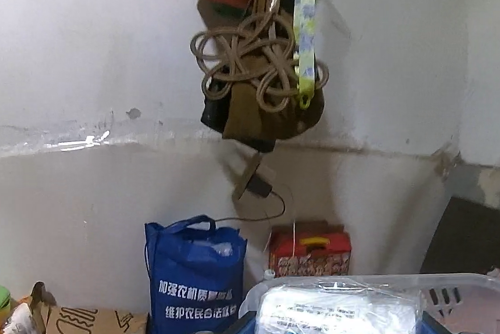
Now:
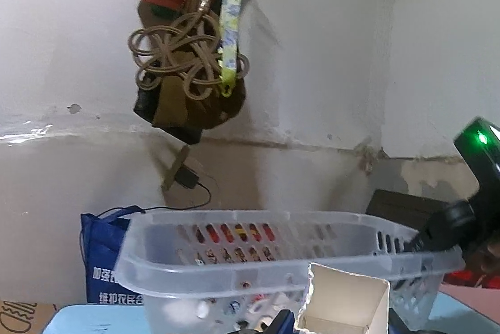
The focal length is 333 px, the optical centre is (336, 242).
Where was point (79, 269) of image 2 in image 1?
[144, 281]
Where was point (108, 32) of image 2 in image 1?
[166, 31]
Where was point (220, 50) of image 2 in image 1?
[296, 56]
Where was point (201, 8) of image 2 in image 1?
[271, 8]
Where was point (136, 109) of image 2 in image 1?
[203, 119]
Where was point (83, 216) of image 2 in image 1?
[148, 227]
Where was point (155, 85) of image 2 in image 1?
[224, 94]
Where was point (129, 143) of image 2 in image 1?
[195, 149]
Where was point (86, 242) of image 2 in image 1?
[151, 255]
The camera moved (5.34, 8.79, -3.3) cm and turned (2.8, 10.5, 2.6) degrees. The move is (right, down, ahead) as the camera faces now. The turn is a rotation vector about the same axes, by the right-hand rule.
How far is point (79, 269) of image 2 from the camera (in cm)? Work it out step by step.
In image 1: (144, 281)
Lens distortion: too large to triangulate
Depth by eye ~ 73.1 cm
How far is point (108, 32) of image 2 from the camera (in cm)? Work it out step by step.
In image 1: (166, 31)
Lens distortion: too large to triangulate
Depth by eye ~ 61.2 cm
